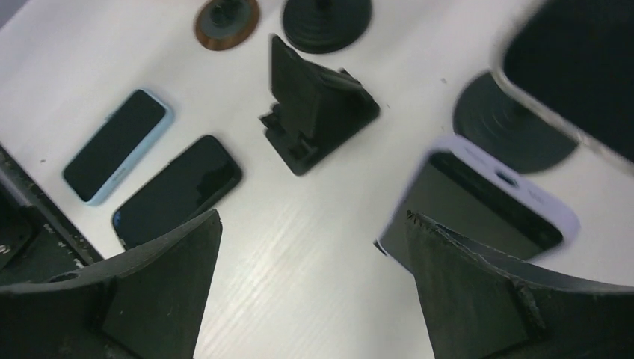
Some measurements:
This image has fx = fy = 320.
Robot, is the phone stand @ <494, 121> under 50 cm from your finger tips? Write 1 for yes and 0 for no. 1
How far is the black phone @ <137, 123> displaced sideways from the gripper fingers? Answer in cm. left by 21.5 cm
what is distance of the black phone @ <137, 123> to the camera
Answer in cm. 39.1 cm
